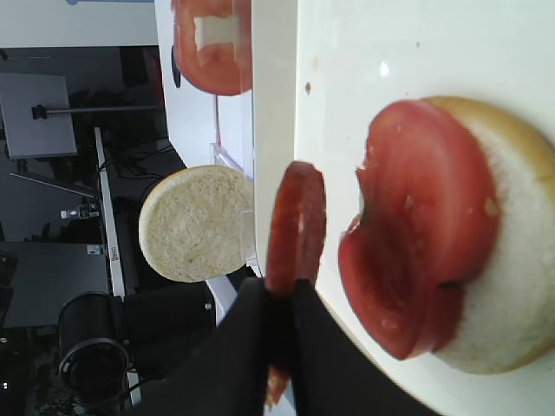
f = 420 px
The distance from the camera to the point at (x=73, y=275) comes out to 1016 millimetres.
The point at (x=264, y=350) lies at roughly 98 millimetres from the camera.
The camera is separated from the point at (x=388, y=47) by 166 millimetres.
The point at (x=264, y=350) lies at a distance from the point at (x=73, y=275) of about 1051 millimetres.
